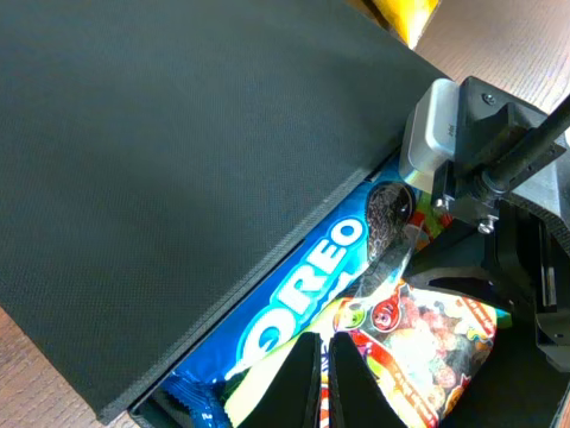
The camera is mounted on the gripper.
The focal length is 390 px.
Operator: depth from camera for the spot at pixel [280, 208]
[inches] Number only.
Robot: 5.6
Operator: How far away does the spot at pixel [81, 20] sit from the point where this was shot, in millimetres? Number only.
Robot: 175
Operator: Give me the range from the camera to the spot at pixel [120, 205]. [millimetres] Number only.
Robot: 136
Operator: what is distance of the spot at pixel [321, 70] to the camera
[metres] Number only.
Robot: 0.177
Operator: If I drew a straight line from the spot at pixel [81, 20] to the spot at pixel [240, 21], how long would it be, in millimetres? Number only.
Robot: 68
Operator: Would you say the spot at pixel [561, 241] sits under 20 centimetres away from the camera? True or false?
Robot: True.
